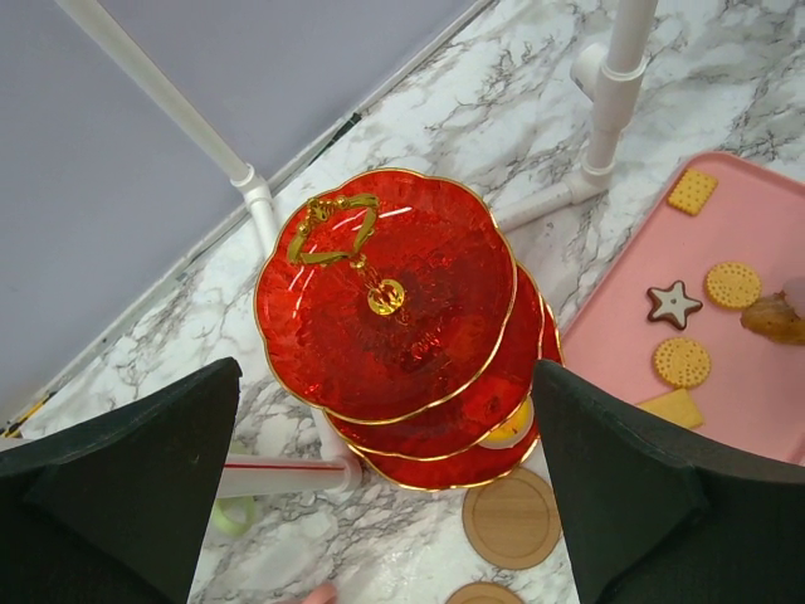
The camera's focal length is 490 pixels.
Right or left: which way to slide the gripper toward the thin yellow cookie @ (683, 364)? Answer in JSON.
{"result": "right"}
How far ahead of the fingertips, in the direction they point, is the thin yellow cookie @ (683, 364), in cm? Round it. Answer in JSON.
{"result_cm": 17}
